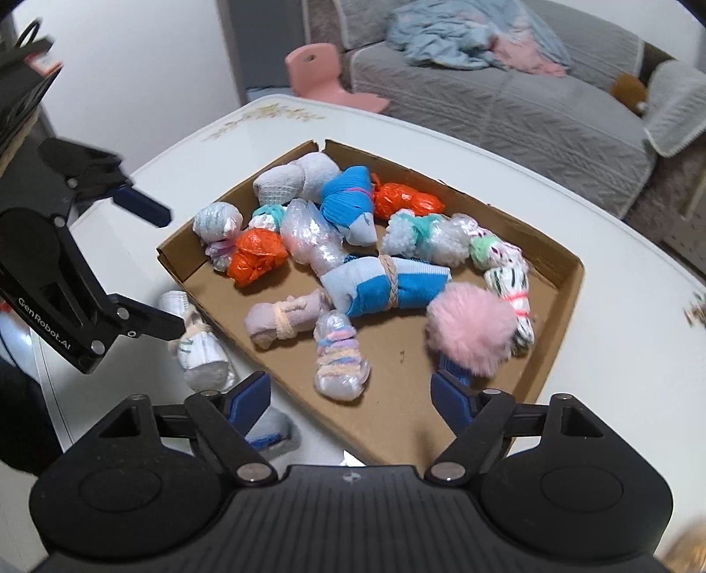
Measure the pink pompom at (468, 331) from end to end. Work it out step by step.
True size: about 4.6 cm
Endpoints: (451, 360), (492, 293)
Size in the image = sqrt((492 - 451)^2 + (360 - 293)^2) = 79 px
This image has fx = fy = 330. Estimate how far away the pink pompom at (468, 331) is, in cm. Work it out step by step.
Depth = focal length * true size / size in the image = 330 * 4.6 / 79 = 19.2 cm
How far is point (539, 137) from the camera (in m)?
0.679
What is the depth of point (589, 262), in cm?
24.3
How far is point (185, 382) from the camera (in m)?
0.212
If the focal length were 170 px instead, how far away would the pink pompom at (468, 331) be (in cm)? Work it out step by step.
Depth = focal length * true size / size in the image = 170 * 4.6 / 79 = 9.9 cm
